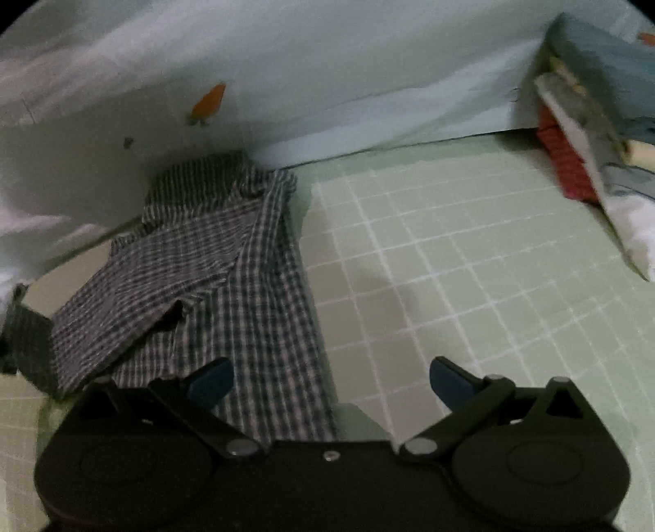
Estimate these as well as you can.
what is distance of the shirt at (229, 278) to the camera
Measure in cm. Use a full sentence.
Along the camera's viewing axis, the shirt at (229, 278) is 25.1 cm out.
How far is the spot at (271, 57) from me, looking through this camera? Measure in cm. Use a full sentence.
The estimated depth of the spot at (271, 57) from the camera is 24.8 cm.
Tell me the distance from the viewpoint to the mat at (470, 266). Measure in cm. Use a full sentence.
The depth of the mat at (470, 266) is 26.7 cm.
